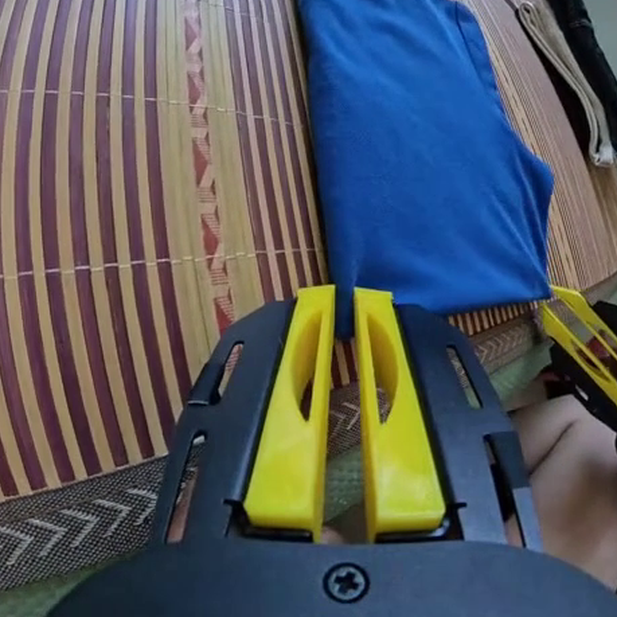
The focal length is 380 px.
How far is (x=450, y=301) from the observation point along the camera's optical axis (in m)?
0.34

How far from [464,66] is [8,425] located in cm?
59.4

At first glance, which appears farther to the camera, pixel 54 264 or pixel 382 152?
pixel 382 152

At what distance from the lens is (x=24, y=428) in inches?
6.37

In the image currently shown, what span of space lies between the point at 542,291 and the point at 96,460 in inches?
19.90

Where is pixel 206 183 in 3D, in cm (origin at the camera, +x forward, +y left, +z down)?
(24.4, 7.0, -8.4)

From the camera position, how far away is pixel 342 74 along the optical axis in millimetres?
293

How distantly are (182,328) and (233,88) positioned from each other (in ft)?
0.62

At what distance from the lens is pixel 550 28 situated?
2.832 feet

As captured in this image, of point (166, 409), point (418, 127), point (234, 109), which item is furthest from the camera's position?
point (418, 127)

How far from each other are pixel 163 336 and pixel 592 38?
4.691 feet

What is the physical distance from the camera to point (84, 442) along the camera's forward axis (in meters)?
0.18

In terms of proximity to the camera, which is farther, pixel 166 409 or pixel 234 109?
pixel 234 109

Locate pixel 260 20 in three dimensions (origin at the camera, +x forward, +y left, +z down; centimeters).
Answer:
(28.6, 4.9, -26.3)

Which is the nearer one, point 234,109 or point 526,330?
point 234,109

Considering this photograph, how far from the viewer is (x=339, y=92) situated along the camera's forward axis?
11.47 inches

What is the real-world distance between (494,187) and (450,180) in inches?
3.62

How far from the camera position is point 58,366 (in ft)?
0.58

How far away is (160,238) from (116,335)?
2.53 inches

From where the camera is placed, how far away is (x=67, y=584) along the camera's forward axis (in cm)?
15.5

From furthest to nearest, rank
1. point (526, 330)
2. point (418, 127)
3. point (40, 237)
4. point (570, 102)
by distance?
point (570, 102) > point (526, 330) > point (418, 127) > point (40, 237)

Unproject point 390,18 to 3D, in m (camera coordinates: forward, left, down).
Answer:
(0.359, -0.091, -0.342)

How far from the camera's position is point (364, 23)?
0.33 m
